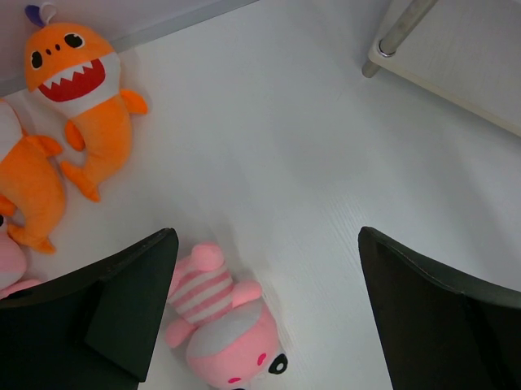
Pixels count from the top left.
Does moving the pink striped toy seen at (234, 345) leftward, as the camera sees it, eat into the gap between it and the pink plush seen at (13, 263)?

yes

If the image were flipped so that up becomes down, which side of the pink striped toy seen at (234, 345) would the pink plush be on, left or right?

left

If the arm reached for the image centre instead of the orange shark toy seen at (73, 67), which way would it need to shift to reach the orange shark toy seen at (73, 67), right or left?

left

